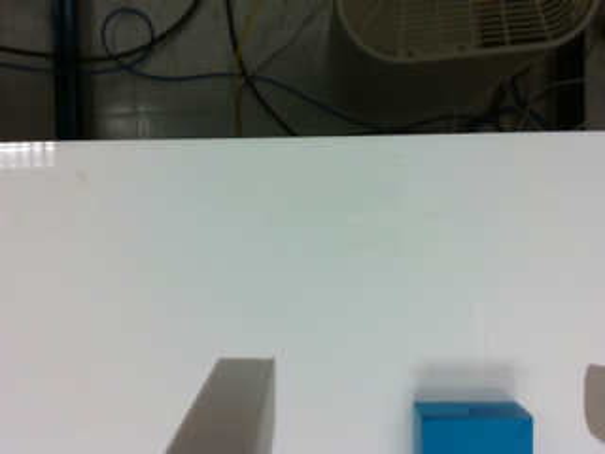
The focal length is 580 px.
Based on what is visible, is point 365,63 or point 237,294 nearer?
point 237,294

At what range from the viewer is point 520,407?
397 mm

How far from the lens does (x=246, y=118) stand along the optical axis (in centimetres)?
130.0

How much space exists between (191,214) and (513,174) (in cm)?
22.5

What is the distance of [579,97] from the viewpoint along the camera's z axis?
50.07 inches

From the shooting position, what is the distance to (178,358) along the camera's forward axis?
0.40 meters

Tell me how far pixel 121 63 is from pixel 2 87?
26.6 centimetres

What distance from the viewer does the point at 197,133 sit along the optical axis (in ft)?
4.28

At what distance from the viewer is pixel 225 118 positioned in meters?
1.30

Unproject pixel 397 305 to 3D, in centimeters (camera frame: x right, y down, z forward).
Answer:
(6.6, 5.5, 40.5)

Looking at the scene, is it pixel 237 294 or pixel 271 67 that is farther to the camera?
pixel 271 67

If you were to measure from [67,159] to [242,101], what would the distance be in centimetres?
92.4

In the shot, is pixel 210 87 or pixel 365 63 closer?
pixel 365 63

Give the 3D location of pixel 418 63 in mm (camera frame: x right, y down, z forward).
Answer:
(176, -249, 892)

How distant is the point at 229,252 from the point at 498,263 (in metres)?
0.19

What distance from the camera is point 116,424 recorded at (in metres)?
0.40

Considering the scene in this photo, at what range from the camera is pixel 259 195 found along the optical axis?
40.3 centimetres

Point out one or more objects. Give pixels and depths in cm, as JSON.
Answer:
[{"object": "bare white desk", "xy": [284, 263], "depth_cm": 40.4}, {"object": "blue block", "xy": [469, 428], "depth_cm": 37.5}]
